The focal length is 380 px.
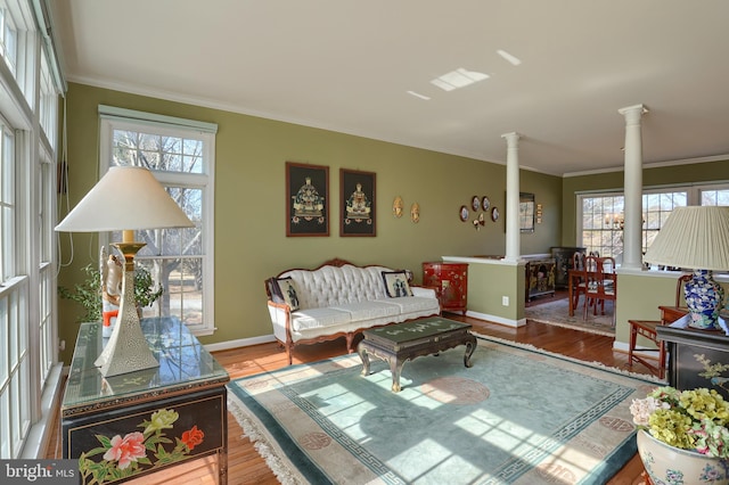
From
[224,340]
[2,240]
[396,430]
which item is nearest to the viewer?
[2,240]

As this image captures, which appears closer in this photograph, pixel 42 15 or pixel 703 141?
pixel 42 15

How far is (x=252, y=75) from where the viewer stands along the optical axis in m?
3.43

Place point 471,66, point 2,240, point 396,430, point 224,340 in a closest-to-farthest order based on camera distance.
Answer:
point 2,240 → point 396,430 → point 471,66 → point 224,340

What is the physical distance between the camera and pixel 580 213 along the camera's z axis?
28.7 ft

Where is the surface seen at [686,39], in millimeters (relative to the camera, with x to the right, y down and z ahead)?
(2353, -1487, 2750)

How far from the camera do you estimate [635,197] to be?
13.9 ft

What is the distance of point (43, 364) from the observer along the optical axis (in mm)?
2752

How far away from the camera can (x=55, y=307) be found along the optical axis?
3076 millimetres

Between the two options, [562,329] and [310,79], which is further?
[562,329]

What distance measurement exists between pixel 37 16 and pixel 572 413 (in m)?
4.07

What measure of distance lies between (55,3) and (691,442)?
3770mm

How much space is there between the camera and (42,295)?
268 centimetres

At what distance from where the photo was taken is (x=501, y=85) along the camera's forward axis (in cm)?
363

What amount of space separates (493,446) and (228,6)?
10.5ft

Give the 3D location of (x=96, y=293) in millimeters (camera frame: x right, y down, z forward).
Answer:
(-2086, 394, 2924)

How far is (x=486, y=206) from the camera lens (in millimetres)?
7195

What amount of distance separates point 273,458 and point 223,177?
2.97 m

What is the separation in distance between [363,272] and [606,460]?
3285 millimetres

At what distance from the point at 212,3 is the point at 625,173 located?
4537mm

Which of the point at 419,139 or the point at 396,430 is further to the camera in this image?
the point at 419,139

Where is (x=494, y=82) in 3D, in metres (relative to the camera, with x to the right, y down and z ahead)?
(1.23, -1.51, 3.55)

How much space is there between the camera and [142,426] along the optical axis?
1.38m
